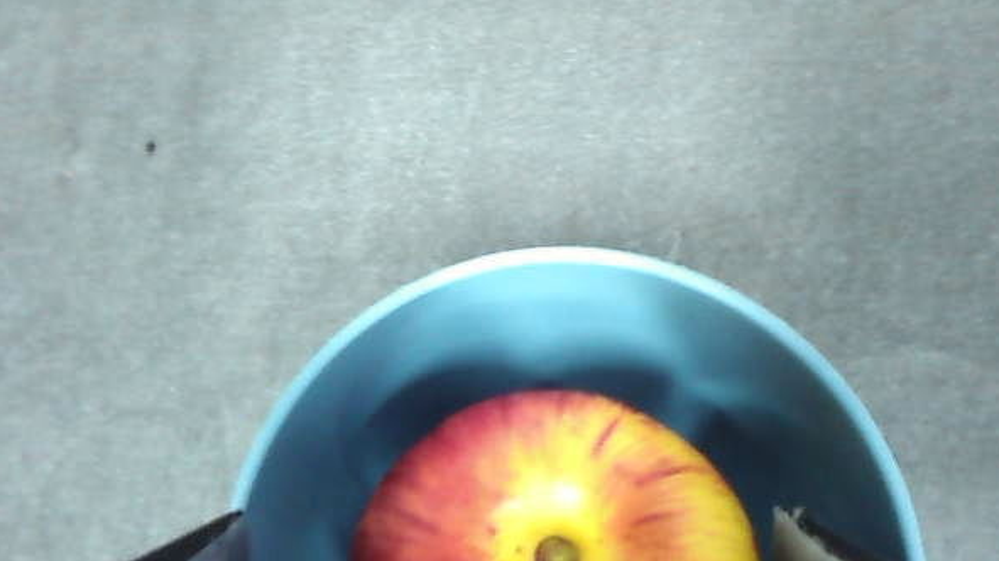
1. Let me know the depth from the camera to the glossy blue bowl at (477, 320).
About 15.7 cm
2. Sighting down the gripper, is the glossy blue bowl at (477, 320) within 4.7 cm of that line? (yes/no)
Yes
